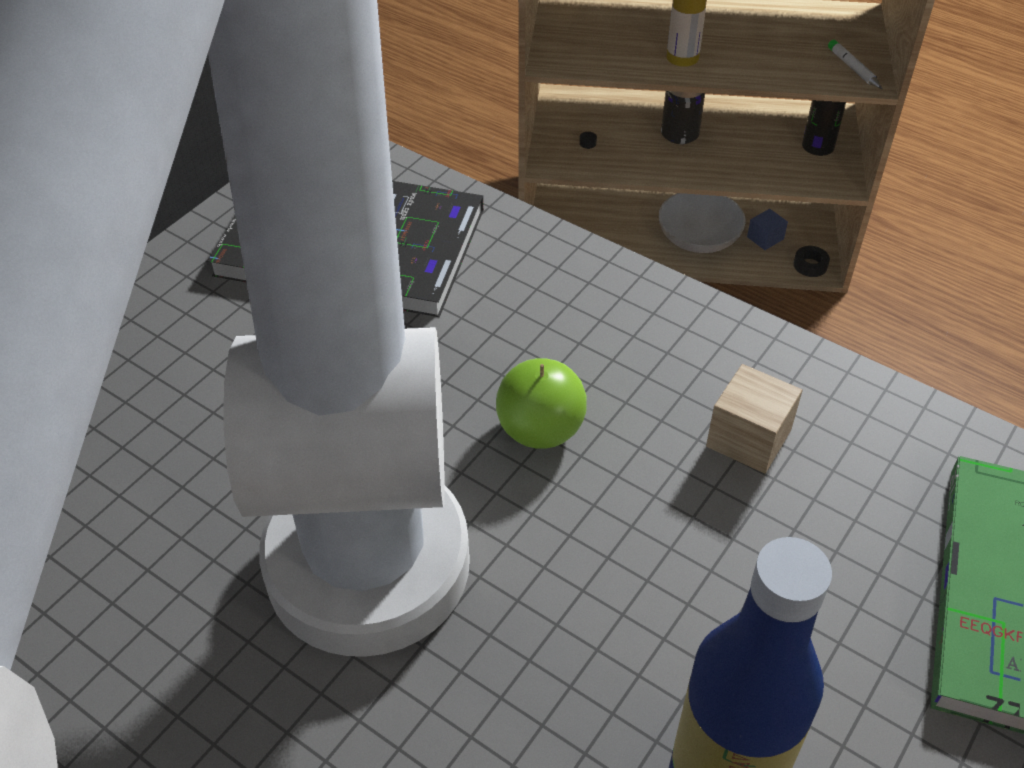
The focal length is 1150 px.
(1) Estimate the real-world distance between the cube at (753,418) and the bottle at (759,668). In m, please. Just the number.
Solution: 0.282
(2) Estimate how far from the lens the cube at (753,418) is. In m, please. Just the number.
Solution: 0.757
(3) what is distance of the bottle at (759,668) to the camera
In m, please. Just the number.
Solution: 0.499
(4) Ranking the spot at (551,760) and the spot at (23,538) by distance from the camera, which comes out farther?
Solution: spot at (551,760)
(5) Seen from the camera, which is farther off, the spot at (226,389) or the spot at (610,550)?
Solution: spot at (610,550)
